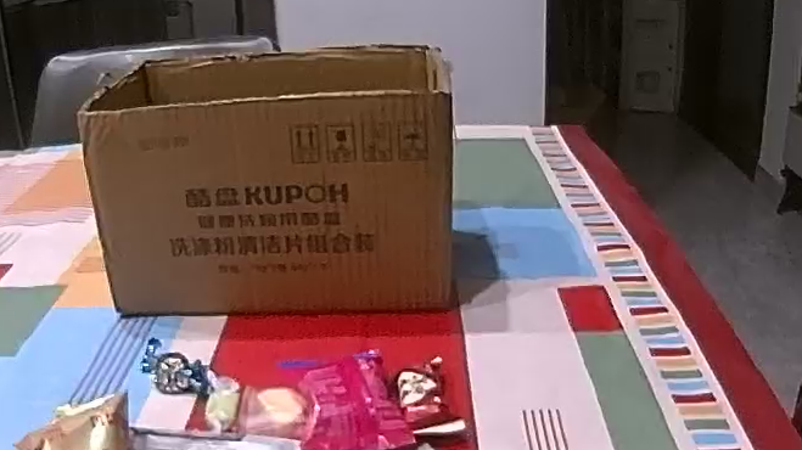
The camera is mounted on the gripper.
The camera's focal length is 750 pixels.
### Point to the pink packet, then give the depth in centimeters. Write 'not visible' for anything that's not in the picture.
(357, 406), 37.2 cm

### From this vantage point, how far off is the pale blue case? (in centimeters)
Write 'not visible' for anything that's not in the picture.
not visible

